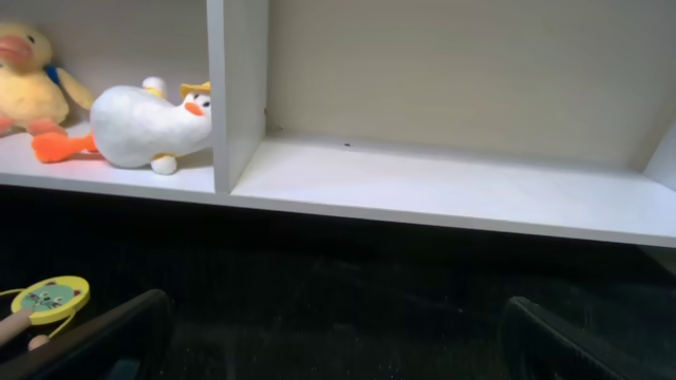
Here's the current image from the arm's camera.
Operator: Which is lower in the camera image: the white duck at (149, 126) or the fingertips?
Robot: The fingertips.
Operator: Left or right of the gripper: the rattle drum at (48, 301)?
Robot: Left.
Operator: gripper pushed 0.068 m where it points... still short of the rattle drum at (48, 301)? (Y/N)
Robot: Y.
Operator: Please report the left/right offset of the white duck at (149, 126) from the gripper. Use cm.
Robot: Left by 16.5 cm.
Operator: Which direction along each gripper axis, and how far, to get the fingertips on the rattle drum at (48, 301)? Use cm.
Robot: Left by 23.2 cm / down by 12.8 cm / forward by 12.5 cm.
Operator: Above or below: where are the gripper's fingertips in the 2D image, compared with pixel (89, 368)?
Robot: Above.
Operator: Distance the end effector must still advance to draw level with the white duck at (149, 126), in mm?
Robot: Roughly 216 mm.
